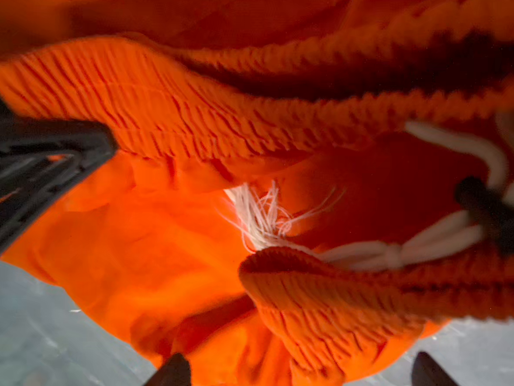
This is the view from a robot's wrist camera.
From the camera's view, which side of the waistband at x=177, y=113 should you push, right or left, to slide it toward the white drawstring at x=444, y=234? Answer in JSON.
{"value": "left"}
Sweeping the white drawstring at x=444, y=234 away from the waistband at x=177, y=113 means moving it which way in the image, right or left? Answer in JSON.
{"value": "right"}
